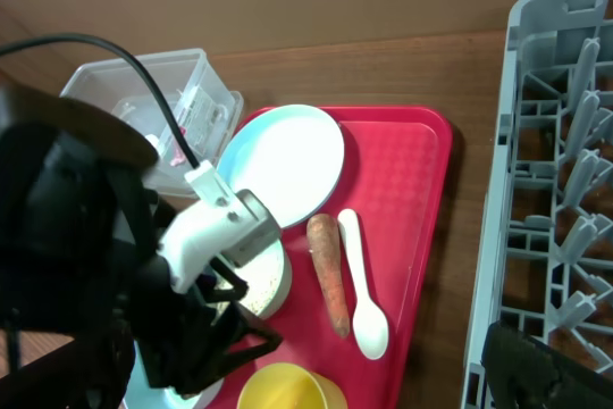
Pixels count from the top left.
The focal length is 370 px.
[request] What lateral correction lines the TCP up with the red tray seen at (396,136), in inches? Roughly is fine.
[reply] 4 in right
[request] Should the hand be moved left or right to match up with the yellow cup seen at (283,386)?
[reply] Left
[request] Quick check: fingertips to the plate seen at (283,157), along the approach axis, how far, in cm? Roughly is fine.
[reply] Approx. 40 cm
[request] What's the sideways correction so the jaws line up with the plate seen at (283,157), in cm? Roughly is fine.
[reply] 4 cm left
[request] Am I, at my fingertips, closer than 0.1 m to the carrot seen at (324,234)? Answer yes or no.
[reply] No
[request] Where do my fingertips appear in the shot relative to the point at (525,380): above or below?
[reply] Above
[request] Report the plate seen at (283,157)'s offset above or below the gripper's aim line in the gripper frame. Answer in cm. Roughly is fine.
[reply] 8 cm down
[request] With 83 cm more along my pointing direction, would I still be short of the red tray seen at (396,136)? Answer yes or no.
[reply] No
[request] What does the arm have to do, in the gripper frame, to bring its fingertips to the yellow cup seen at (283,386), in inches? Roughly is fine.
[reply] 1 in left; 8 in down; 6 in forward
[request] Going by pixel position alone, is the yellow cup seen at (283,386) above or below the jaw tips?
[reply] Below
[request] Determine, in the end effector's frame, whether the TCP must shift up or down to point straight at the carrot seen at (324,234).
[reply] Down
